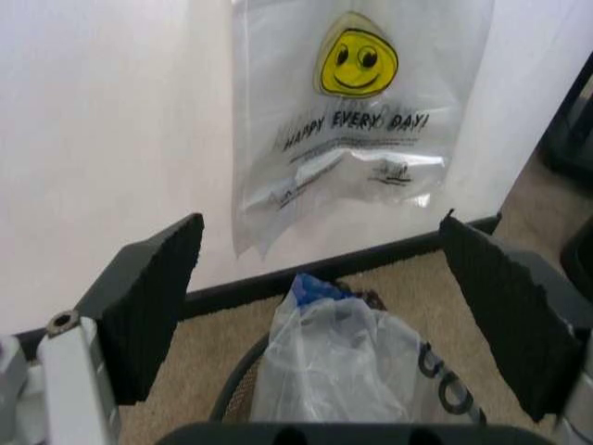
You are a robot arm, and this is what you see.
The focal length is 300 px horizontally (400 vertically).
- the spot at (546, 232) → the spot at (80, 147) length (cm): 104.4
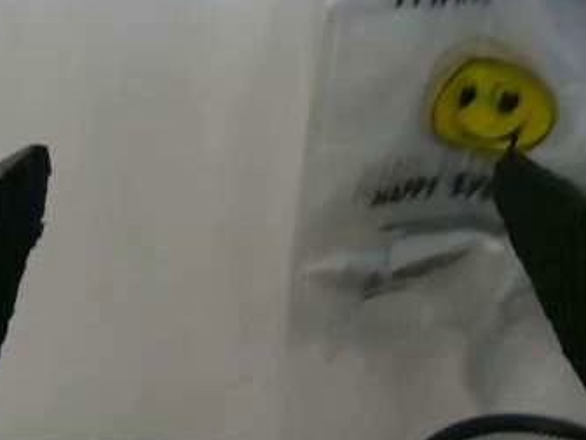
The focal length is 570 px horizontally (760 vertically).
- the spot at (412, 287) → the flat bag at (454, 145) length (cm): 10.2
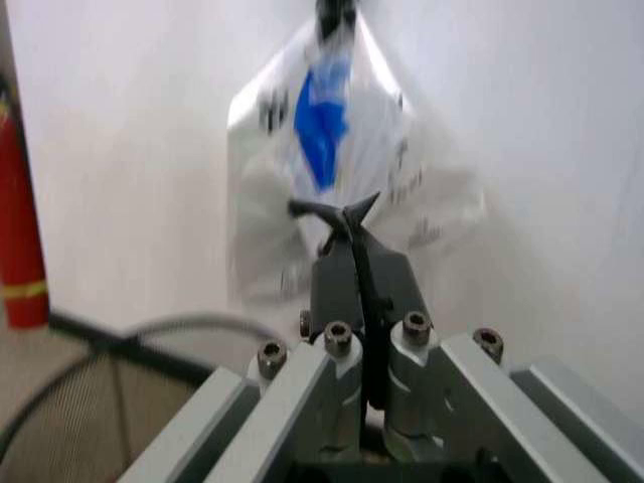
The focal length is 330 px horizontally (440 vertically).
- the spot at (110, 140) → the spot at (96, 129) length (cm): 4.2
